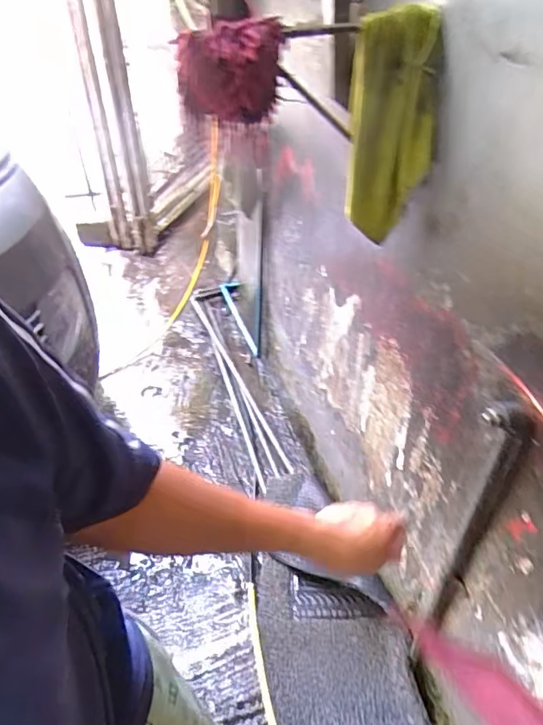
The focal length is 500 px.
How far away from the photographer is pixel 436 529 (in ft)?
3.078

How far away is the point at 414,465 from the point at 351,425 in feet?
1.066

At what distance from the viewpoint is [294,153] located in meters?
1.231

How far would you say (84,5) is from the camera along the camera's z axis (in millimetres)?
1871

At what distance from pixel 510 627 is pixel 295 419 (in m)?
1.087

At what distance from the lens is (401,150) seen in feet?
2.589

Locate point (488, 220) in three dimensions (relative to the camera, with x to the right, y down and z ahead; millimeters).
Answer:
(286, -188, 662)

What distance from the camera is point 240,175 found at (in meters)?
1.490

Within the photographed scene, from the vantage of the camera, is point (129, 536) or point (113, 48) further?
point (113, 48)

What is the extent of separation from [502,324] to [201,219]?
7.937ft

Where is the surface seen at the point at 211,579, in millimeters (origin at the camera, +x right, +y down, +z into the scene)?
(-170, 613, 1427)

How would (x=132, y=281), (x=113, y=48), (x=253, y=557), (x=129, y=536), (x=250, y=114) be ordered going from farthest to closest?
(x=132, y=281) > (x=113, y=48) > (x=253, y=557) > (x=250, y=114) > (x=129, y=536)

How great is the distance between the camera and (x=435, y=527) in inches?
37.03

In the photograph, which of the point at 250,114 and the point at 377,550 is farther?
the point at 250,114

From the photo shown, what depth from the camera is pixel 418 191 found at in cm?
78.0

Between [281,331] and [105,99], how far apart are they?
4.767 feet

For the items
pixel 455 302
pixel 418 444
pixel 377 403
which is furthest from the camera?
pixel 377 403

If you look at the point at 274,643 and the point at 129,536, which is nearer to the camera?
the point at 129,536

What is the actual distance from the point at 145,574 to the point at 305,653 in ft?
1.612

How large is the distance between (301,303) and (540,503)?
0.933 meters

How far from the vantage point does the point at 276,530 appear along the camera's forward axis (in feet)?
1.592

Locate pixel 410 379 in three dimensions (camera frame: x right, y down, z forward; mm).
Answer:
(257, 30, 935)

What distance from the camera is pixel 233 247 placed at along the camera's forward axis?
8.920ft
